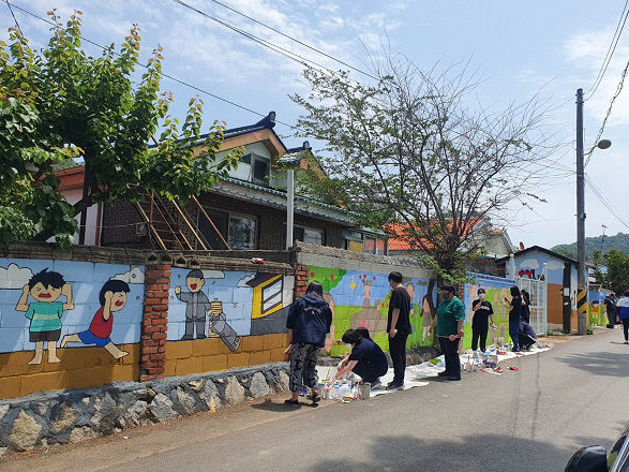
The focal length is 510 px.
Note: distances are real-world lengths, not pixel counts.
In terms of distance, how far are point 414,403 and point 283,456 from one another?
113 inches

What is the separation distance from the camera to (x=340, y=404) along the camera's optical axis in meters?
7.10

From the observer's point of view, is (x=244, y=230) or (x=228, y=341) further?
(x=244, y=230)

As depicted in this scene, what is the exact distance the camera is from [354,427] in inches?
232

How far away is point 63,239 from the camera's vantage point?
5209mm

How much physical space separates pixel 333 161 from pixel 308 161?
36.1 inches

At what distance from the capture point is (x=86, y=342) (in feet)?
18.1

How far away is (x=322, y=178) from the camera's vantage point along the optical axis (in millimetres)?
12825

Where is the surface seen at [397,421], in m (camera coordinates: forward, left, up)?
(6.20, -1.01, -2.27)

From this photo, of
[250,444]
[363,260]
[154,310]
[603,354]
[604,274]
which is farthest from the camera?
[604,274]

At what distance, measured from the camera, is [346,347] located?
9255 millimetres

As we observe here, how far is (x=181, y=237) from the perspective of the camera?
1264cm

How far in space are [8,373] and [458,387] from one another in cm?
649

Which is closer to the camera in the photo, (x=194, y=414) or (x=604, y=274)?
(x=194, y=414)

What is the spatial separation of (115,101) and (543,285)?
1712cm

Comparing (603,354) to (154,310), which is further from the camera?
(603,354)

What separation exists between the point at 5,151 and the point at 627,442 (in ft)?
16.6

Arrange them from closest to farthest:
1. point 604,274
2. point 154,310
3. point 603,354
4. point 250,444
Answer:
point 250,444 → point 154,310 → point 603,354 → point 604,274

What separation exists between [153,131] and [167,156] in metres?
0.33

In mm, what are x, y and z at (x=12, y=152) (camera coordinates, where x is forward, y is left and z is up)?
(4639, 2751, 756)

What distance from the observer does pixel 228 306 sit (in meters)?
7.18

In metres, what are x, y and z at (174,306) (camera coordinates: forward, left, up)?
(6.44, 1.78, -0.89)

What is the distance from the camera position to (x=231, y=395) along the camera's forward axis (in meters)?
6.95
